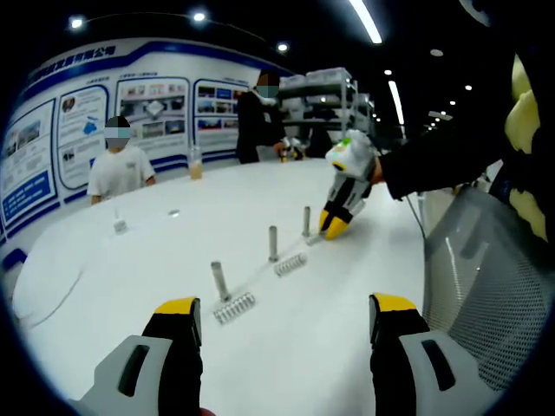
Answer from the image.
whats closer to the camera point 329,122 or point 168,95
=> point 168,95
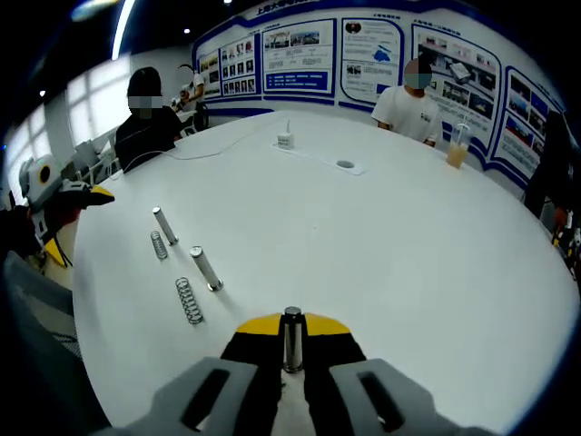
whats closer to the camera point 420,263 or point 409,322
=> point 409,322
